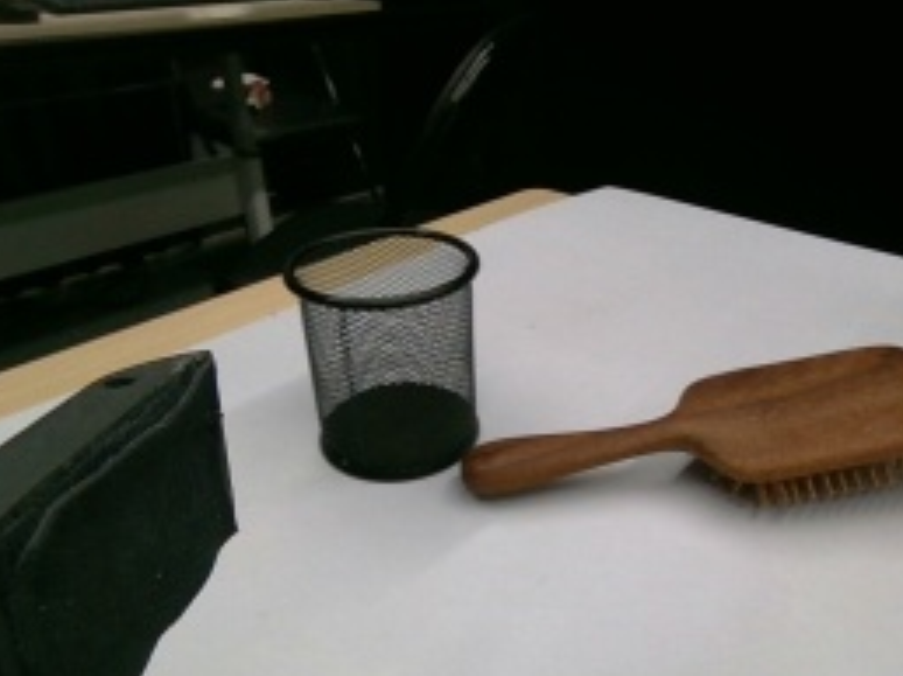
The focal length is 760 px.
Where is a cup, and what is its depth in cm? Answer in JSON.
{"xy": [383, 345], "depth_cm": 33.4}
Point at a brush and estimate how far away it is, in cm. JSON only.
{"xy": [824, 425], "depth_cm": 34.8}
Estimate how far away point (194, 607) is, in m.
0.303
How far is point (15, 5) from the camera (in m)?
1.174
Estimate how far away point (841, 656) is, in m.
0.286
